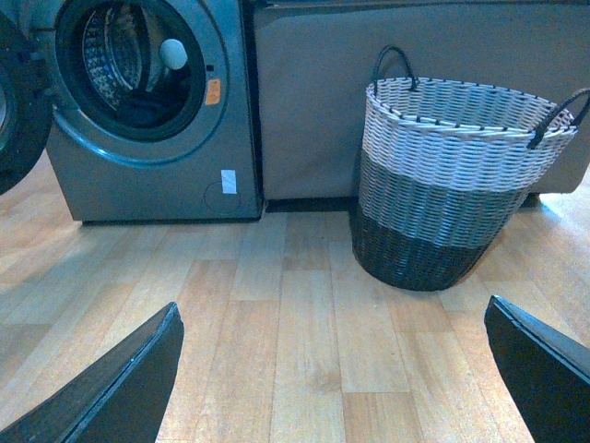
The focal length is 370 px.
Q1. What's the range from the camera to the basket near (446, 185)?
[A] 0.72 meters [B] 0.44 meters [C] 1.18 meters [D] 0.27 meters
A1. [A] 0.72 meters

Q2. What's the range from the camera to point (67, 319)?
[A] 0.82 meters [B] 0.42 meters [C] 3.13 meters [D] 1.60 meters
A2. [A] 0.82 meters

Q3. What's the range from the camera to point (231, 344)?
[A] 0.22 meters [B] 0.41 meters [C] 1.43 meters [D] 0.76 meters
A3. [D] 0.76 meters

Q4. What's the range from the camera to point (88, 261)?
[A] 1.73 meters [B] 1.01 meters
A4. [B] 1.01 meters

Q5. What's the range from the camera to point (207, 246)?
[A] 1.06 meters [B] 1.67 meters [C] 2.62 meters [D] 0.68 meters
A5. [A] 1.06 meters

